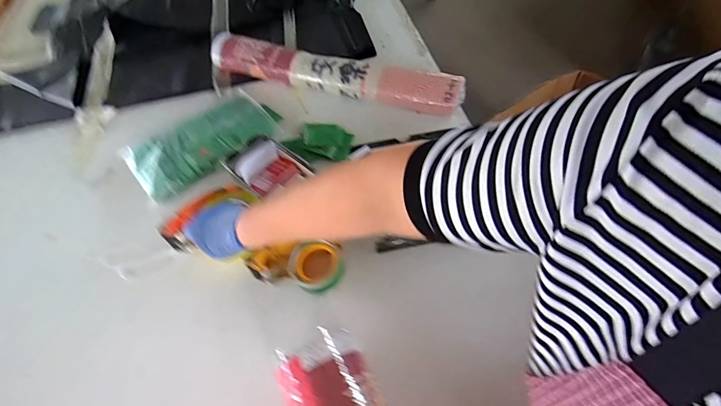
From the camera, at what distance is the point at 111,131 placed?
0.81m

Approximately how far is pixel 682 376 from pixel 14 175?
1048mm

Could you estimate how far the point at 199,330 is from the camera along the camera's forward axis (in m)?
0.58

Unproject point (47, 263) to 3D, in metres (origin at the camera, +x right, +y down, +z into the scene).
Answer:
(-0.544, 0.105, 0.648)

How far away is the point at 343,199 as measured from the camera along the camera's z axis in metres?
0.39

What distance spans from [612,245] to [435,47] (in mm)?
2279

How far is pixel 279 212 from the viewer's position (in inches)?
17.05

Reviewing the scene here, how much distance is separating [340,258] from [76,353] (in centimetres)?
42.2

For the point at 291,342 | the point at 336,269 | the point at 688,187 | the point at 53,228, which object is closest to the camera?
the point at 688,187

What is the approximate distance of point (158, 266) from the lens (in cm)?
64.2

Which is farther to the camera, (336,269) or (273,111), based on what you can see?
(273,111)

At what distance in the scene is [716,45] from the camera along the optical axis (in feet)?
5.64

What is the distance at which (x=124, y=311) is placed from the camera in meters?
0.60

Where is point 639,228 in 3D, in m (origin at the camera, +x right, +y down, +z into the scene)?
(0.147, 0.013, 0.196)

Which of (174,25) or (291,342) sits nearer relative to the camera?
(291,342)

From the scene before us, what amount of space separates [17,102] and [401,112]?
2.862ft

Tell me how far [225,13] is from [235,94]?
0.28 metres

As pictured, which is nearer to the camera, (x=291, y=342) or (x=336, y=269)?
(x=291, y=342)

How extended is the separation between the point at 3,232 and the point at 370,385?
727mm

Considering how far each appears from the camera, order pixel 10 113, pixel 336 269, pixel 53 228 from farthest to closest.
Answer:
pixel 10 113, pixel 53 228, pixel 336 269

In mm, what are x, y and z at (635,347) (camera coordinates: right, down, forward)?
(159, 84, 215)

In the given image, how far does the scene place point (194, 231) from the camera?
521 millimetres

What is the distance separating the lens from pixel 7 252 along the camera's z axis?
666 mm
